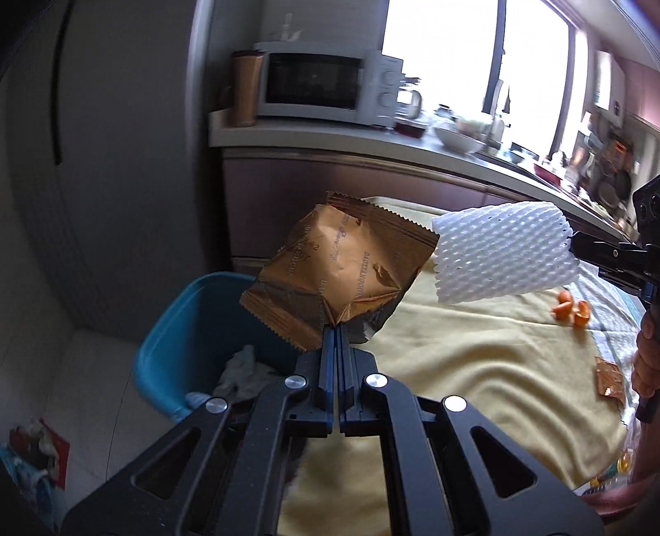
Point 395,257 appears at a camera distance of 0.137 m.
Of point 331,75 and point 486,145, the one sitting further away is point 486,145.
Point 289,423 lies at roughly 0.065 m from the camera.
A string stretched from point 289,423 to point 319,399 would measure 0.013 m.
Comparing how far point 319,399 and point 187,372 are from the camera, the nearer is point 319,399.
The range from the camera to point 328,168 is 0.562 m.
The distance of point 331,75 from point 328,168 is about 0.304 m.
